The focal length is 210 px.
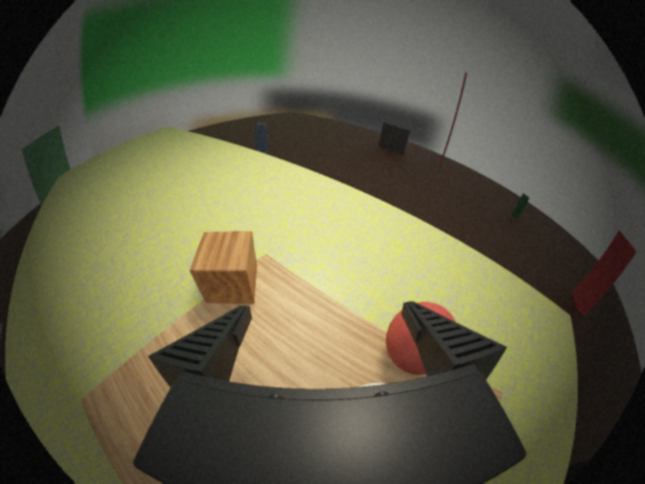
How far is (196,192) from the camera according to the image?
303 mm

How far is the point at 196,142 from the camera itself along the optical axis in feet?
1.712

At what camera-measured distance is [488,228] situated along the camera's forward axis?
1.616 meters

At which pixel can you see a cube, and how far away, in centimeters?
(226, 267), 14.3 centimeters

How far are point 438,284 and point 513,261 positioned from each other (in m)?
1.817

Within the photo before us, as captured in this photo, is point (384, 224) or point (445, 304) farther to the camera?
point (384, 224)

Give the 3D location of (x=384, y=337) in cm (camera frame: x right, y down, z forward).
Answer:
(5.2, 7.9, 16.2)

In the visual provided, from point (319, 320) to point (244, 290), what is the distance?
0.216ft

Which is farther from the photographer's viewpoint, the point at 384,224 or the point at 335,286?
the point at 384,224

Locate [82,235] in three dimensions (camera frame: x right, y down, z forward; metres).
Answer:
(-0.396, -0.011, 0.192)

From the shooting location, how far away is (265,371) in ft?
0.431

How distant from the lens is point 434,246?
26.2 cm

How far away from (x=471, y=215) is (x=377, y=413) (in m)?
2.251

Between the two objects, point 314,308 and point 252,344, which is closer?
point 252,344

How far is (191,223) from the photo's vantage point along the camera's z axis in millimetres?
244

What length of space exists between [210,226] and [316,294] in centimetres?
16.1

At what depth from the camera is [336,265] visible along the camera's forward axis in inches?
8.62

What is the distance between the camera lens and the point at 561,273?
4.081 ft
